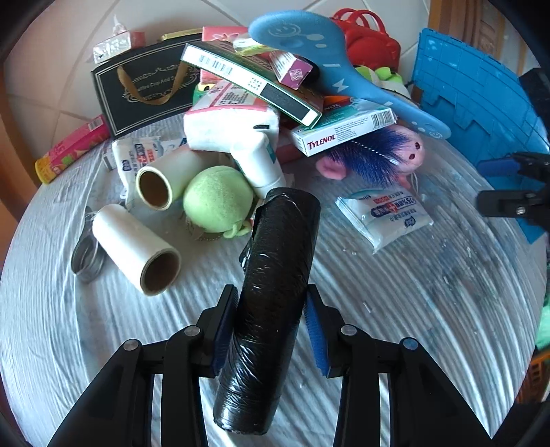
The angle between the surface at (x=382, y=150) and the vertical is 35°.
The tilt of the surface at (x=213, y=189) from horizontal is 27°.
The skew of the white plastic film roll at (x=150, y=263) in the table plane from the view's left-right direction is 29°.
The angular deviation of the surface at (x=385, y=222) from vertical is 71°.
